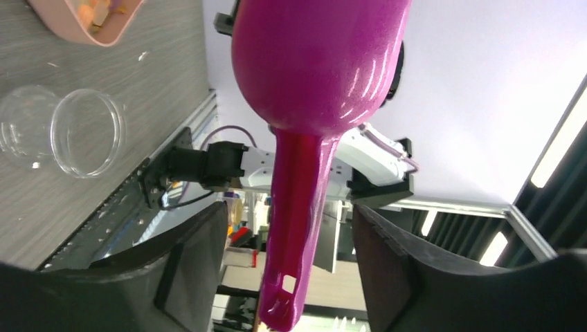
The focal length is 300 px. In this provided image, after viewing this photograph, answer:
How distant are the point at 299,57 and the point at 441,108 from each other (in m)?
0.800

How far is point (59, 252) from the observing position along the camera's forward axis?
0.325 m

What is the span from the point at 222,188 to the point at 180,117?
7.32 inches

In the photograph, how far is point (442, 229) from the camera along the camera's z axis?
3.050 meters

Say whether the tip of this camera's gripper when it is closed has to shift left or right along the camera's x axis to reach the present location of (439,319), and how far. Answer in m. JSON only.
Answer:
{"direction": "right", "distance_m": 0.032}

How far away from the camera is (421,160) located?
86.9 cm

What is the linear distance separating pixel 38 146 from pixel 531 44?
0.937 m

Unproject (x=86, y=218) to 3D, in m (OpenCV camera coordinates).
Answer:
(-0.252, 0.061, 0.362)

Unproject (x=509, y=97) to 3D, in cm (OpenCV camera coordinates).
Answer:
(55.3, -18.0, 75.8)

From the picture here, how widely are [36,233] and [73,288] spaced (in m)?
0.334

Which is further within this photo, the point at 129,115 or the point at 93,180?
the point at 129,115

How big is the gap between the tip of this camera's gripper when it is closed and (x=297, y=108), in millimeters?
61

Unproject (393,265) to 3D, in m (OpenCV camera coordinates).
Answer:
(0.027, 0.026, 0.080)

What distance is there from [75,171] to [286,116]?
0.328m

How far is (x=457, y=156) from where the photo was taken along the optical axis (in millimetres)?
856

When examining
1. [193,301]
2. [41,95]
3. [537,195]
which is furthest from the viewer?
[537,195]

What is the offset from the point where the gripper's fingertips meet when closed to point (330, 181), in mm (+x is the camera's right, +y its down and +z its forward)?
(68, 6, 376)

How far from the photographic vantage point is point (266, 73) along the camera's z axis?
9.8cm

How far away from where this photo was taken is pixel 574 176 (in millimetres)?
1814

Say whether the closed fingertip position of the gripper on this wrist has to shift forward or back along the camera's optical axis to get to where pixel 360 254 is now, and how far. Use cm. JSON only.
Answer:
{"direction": "back", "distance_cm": 3.4}

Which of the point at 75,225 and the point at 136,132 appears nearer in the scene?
the point at 75,225

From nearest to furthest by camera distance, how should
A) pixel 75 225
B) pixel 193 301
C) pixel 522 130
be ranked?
pixel 193 301, pixel 75 225, pixel 522 130

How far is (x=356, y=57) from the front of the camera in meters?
0.094

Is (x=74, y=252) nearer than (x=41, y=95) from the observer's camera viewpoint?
No

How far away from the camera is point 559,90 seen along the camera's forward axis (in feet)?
2.432

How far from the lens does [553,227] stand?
195.0 cm

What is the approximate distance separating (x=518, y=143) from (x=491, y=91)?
0.190 meters
